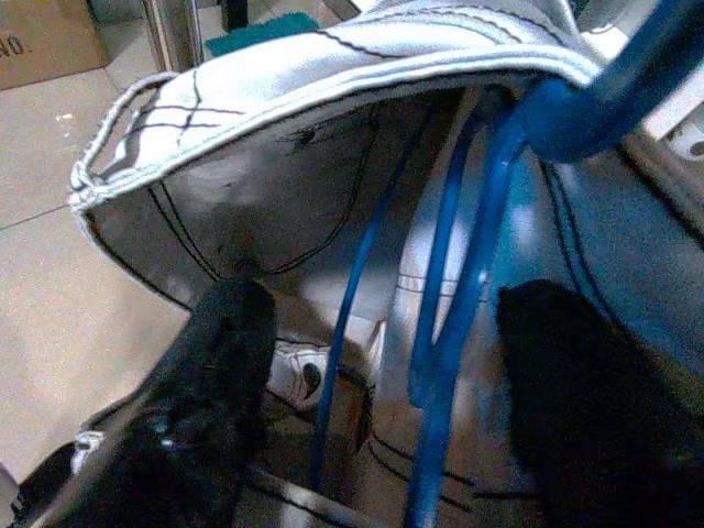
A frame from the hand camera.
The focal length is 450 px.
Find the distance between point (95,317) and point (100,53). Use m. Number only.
0.624
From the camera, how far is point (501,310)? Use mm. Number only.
101
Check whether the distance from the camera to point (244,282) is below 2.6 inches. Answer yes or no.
No
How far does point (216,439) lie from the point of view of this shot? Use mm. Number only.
67
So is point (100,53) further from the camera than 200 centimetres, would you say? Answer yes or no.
No
